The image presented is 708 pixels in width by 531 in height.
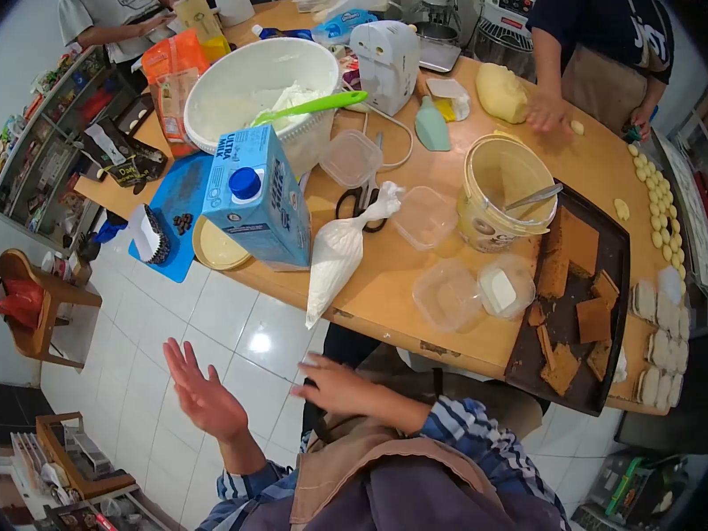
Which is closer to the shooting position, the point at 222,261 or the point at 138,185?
the point at 222,261

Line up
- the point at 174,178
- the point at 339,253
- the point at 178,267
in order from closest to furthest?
the point at 339,253 < the point at 178,267 < the point at 174,178

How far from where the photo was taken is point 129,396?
95.4 centimetres

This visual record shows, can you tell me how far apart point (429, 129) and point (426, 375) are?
51.4 cm

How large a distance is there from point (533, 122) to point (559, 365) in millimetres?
414

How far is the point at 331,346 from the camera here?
61.0 cm

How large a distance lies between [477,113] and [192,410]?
2.209 feet

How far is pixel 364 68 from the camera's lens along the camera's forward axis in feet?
1.241

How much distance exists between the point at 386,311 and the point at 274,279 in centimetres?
17.0

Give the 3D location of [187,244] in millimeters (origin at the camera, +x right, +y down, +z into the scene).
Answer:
(-286, -36, 405)

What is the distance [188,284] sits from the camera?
1167 millimetres

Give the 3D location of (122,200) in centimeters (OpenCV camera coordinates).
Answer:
(-56.5, -16.3, 47.0)

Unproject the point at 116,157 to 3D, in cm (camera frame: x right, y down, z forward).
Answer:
(-50.8, -23.7, 38.1)

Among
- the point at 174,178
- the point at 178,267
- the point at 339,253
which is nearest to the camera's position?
the point at 339,253

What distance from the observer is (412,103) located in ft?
1.510

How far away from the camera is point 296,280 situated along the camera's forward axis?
393 mm

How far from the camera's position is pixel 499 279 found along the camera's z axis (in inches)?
13.80

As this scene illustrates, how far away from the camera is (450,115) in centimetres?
44.3

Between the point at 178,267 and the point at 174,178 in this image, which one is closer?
the point at 178,267

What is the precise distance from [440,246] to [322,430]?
37.7cm

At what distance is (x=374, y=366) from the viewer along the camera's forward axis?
0.556 metres

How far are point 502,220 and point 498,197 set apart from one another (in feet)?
0.527
